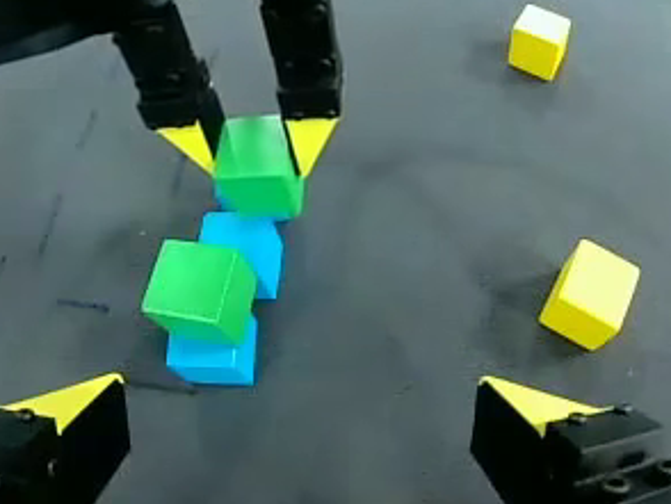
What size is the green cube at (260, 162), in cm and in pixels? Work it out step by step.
Real size ≈ 4.0 cm
Endpoints: (260, 117), (260, 215)
Size in the image = 215 - 117 = 98 px
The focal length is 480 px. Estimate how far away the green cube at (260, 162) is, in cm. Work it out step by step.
Distance from the camera = focal length * real size / size in the image = 480 * 4.0 / 98 = 19.6 cm
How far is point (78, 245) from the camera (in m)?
0.259
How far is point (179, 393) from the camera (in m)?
0.204
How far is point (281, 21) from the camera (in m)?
0.136
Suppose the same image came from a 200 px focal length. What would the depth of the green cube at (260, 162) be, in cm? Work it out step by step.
Distance from the camera = focal length * real size / size in the image = 200 * 4.0 / 98 = 8.2 cm
